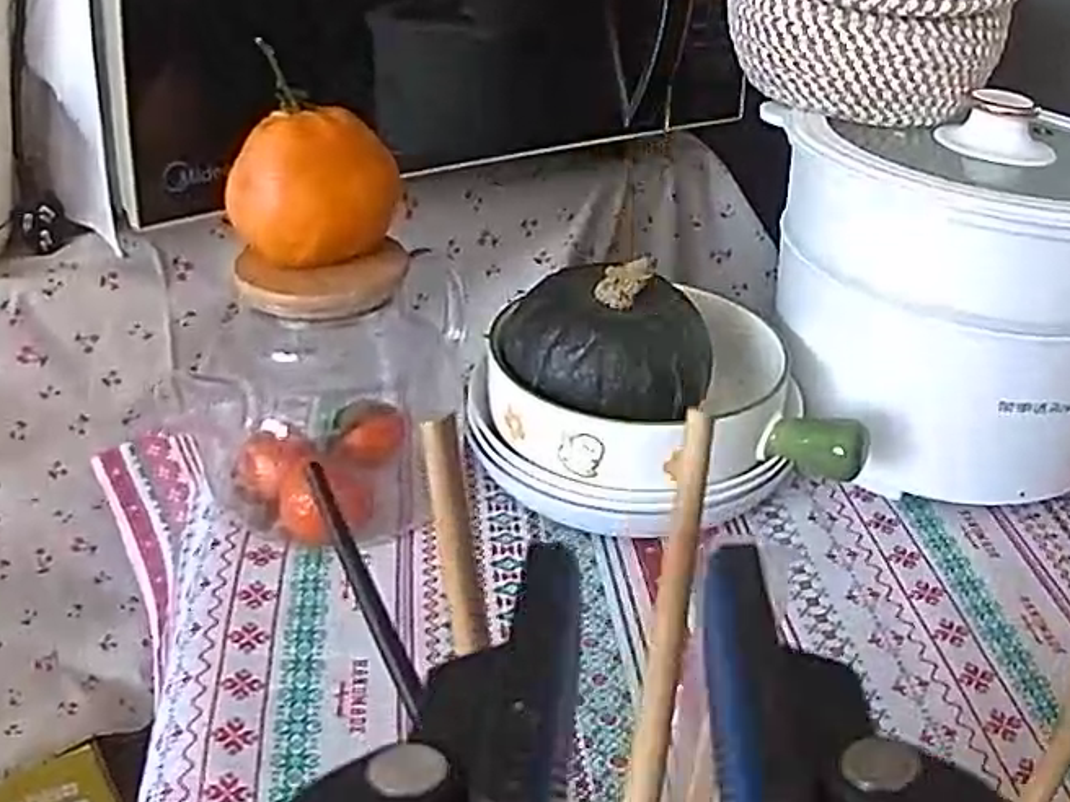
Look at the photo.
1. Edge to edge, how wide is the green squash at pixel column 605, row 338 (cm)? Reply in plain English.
Something like 10.4 centimeters.
